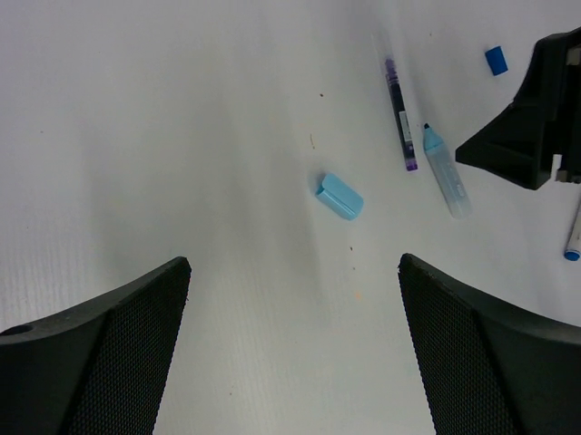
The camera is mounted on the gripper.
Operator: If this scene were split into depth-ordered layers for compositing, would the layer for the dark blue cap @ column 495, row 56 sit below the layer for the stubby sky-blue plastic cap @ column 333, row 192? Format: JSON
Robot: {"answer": "yes"}
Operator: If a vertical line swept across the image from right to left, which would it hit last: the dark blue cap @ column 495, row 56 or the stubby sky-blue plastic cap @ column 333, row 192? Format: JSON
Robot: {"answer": "the stubby sky-blue plastic cap"}
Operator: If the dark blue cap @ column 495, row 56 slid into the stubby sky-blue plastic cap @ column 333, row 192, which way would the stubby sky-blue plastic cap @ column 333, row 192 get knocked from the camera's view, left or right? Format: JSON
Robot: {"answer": "left"}
